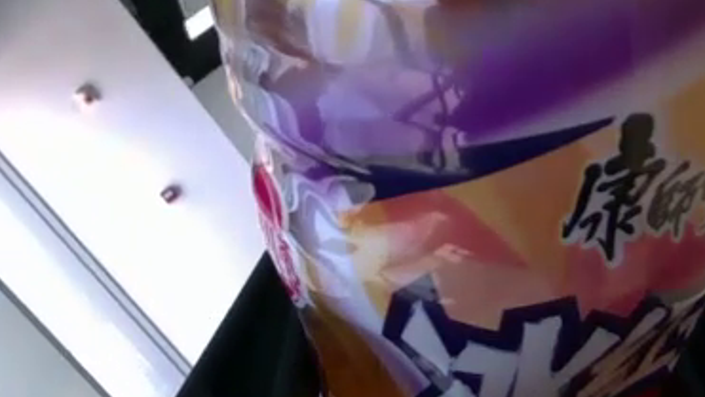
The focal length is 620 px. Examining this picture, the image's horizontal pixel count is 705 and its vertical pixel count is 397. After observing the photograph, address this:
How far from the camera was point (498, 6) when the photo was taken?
52 millimetres

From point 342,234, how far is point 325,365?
25 millimetres

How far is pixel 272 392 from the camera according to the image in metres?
0.081

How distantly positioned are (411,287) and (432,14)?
0.029m

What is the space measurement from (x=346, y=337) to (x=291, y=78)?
3.2 centimetres

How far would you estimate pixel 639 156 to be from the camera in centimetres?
5.9

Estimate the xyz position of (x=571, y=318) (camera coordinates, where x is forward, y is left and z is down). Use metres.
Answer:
(0.066, -0.024, 0.013)

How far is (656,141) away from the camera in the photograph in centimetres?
5.8

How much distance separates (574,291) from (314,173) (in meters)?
0.031

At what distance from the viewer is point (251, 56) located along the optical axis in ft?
0.215

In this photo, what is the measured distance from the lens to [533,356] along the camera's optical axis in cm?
6.8

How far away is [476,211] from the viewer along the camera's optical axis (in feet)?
0.200

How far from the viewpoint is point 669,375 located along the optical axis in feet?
0.263

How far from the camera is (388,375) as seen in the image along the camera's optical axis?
0.246 feet

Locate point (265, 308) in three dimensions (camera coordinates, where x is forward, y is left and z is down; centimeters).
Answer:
(9.5, 1.3, 1.7)

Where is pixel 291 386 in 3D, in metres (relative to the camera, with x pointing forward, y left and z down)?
(0.082, 0.008, 0.025)

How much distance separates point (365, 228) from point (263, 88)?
0.059 ft

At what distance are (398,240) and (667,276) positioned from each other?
31mm
